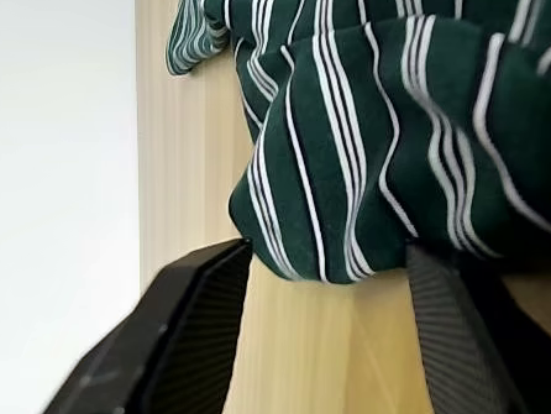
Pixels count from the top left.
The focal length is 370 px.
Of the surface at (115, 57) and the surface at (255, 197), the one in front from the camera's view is the surface at (255, 197).
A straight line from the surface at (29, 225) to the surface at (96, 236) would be 9cm long.
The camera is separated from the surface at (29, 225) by 64cm.
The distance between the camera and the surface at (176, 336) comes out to 6cm.
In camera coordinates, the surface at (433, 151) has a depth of 9cm.
